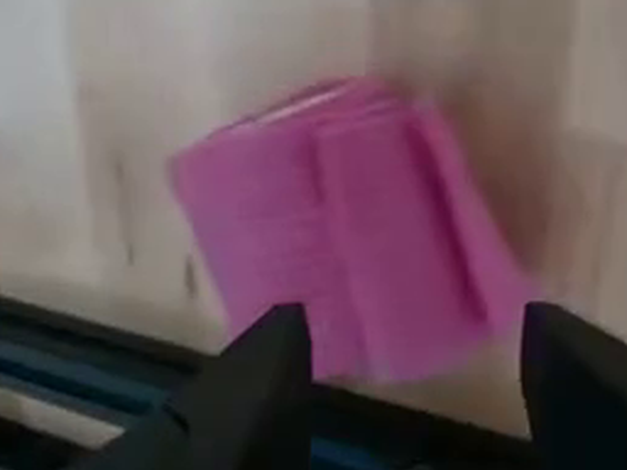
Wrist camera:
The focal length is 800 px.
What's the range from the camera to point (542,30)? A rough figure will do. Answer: 17 centimeters.
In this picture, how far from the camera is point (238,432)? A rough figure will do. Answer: 7 centimeters.
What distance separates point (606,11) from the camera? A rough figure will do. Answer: 16 centimeters.
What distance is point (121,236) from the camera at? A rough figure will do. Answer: 25 centimeters.
